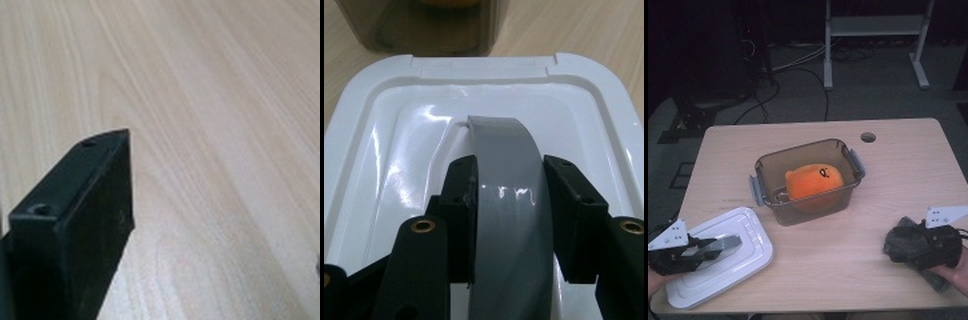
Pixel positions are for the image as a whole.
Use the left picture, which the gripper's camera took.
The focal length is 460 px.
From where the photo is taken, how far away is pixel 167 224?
0.20 metres

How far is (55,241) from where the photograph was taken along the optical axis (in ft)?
0.23

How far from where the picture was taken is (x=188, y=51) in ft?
0.86

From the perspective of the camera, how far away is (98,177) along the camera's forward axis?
0.08 m

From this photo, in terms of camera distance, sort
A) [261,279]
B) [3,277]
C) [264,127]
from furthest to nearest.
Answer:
[264,127]
[261,279]
[3,277]

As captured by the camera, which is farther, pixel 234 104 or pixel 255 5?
pixel 255 5

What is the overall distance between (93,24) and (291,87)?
0.504 ft

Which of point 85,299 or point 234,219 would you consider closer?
point 85,299

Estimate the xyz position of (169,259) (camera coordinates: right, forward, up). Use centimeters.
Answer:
(0.5, 18.9, -4.0)

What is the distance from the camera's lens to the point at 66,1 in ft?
1.13

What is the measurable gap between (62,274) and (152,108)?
0.588 ft

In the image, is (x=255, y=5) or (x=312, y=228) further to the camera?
(x=255, y=5)

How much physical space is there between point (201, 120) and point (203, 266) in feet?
0.25

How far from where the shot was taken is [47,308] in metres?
0.07

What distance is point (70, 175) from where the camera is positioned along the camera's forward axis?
3.28 inches

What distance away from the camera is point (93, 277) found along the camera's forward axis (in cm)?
8.2

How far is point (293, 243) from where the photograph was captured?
0.569 feet

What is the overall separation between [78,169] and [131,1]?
258 millimetres

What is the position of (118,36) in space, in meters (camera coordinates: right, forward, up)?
(-0.025, 0.294, 0.079)

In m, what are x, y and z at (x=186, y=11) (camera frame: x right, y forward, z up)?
(0.017, 0.289, 0.095)

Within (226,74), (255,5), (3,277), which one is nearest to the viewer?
(3,277)

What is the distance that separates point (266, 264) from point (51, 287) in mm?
117

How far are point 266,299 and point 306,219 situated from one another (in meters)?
0.04
